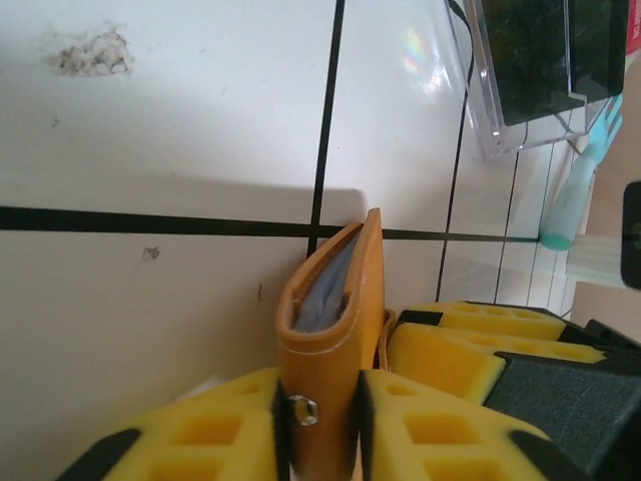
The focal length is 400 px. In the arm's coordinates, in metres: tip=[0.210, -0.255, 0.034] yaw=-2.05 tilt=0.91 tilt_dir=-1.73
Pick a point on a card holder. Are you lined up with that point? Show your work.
Card holder: at (331, 363)
Going straight down, the gripper lands at: (251, 353)
Offset right in the picture ≈ -0.015 m, after correcting for the viewing angle (in raw pixels, the point is right of the landing spot)
Offset up in the picture ≈ 0.017 m, after correcting for the viewing angle (in raw pixels, the point is below the landing spot)
Picture right, in the arm's axes = (cos(yaw), sin(yaw)) = (cos(-2.05), sin(-2.05)) = (-0.461, -0.887)
Picture up, in the arm's axes = (-sin(yaw), cos(yaw)) = (0.887, -0.461)
Move = offset right × picture right + offset up × picture up = -0.015 × (-0.461, -0.887) + 0.017 × (0.887, -0.461) = (0.022, 0.005) m
New position = tip + move = (0.210, -0.255) + (0.022, 0.005) = (0.232, -0.250) m
Length of the move = √(0.022² + 0.005²) = 0.023 m
Lined up (within 0.02 m)? 0.023 ≥ 0.02, so no
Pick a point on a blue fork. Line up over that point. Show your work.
Blue fork: at (559, 227)
Going straight down, the gripper lands at: (251, 353)
Offset right in the picture ≈ 0.326 m
Offset up in the picture ≈ -0.005 m, after correcting for the viewing angle (in raw pixels, the point is above the landing spot)
Picture right, in the arm's axes = (cos(yaw), sin(yaw)) = (cos(-2.05), sin(-2.05)) = (-0.461, -0.887)
Picture up, in the arm's axes = (-sin(yaw), cos(yaw)) = (0.887, -0.461)
Move = offset right × picture right + offset up × picture up = 0.326 × (-0.461, -0.887) + (-0.005) × (0.887, -0.461) = (-0.155, -0.287) m
New position = tip + move = (0.210, -0.255) + (-0.155, -0.287) = (0.055, -0.542) m
Length of the move = √((-0.155)² + (-0.287)²) = 0.326 m
Lined up already (within 0.02 m)? 0.326 ≥ 0.02, so no
